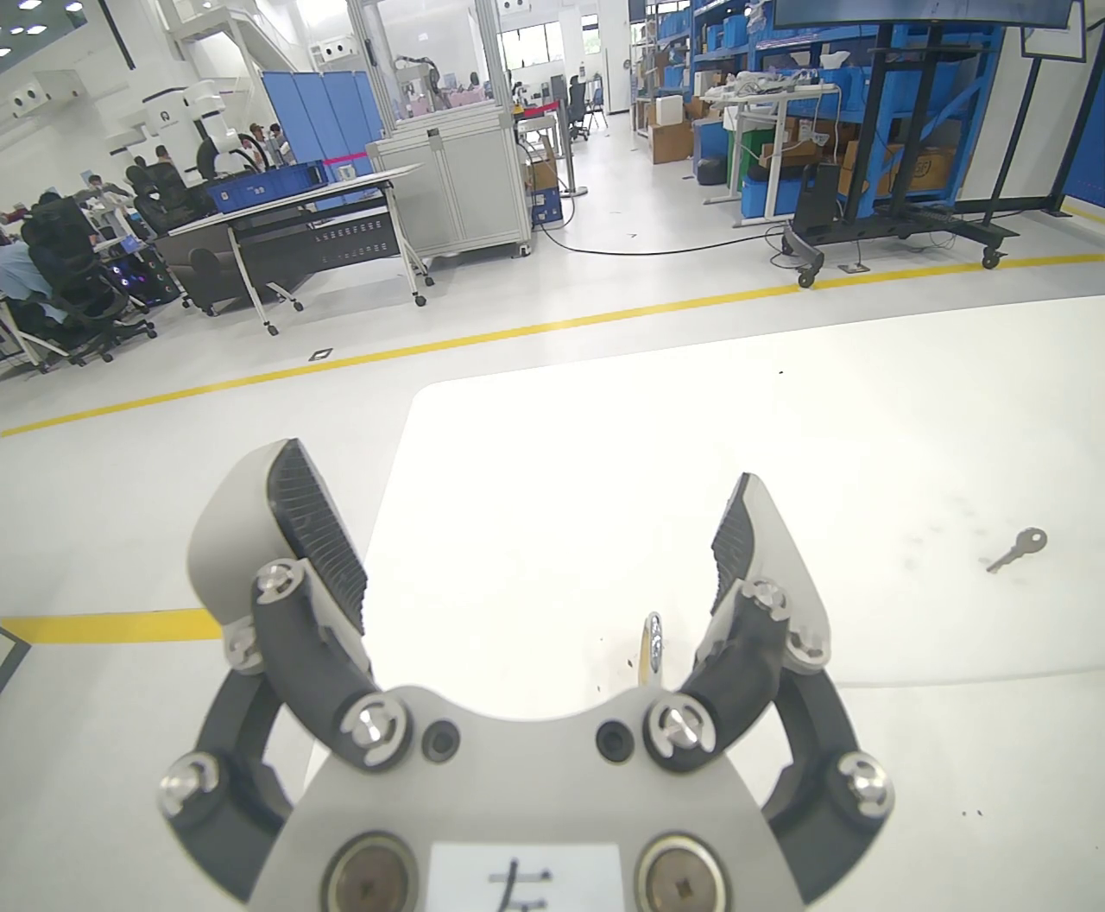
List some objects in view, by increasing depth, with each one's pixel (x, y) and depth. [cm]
1. white folding table: [938, 479], 31.1 cm
2. blue plastic bin: [900, 88], 173.7 cm
3. black rolling TV stand: [818, 221], 205.8 cm
4. cardboard box: [932, 167], 217.2 cm
5. blue plastic bin: [249, 190], 228.6 cm
6. white folding table: [771, 109], 245.0 cm
7. white folding table: [237, 225], 251.6 cm
8. blue plastic bin: [754, 195], 273.0 cm
9. blue plastic bin: [735, 27], 309.3 cm
10. cardboard box: [697, 108], 392.0 cm
11. cardboard box: [674, 142], 439.4 cm
12. blue plastic bin: [673, 76], 451.2 cm
13. black office chair: [577, 107], 543.1 cm

